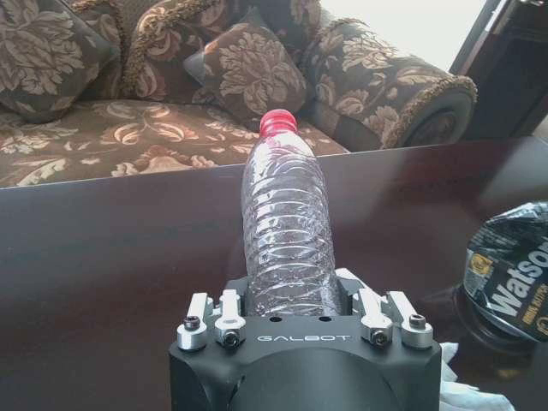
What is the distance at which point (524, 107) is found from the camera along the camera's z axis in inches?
78.78

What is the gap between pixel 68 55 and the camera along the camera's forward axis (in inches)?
36.11

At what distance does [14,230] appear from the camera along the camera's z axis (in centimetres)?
23.1

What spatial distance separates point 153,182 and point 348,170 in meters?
0.206

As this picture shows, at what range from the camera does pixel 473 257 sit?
0.835 ft

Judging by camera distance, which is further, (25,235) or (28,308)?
(25,235)

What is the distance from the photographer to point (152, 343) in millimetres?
195

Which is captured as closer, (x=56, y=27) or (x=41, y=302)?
(x=41, y=302)

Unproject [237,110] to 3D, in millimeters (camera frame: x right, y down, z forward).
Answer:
(-125, -329, 1124)

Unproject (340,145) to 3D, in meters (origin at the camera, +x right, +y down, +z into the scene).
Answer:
(0.220, -0.215, 1.143)

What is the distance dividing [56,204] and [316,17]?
4.218 feet

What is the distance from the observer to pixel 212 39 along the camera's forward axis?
112.8 centimetres

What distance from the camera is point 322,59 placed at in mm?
1260

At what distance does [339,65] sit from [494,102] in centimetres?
124.8

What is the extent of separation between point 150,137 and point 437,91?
0.826m

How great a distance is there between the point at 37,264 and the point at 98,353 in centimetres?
7.8

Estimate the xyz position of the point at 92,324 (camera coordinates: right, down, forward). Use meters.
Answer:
(-0.106, 0.067, 0.196)

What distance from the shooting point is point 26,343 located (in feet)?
0.596

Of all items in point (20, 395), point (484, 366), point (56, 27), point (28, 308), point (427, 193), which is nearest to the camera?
point (20, 395)

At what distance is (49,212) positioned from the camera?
249 mm

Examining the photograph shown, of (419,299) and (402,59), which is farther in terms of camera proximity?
(402,59)

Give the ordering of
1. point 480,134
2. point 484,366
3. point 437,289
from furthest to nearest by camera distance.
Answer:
point 480,134, point 437,289, point 484,366

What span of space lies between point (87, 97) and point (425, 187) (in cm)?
107.3
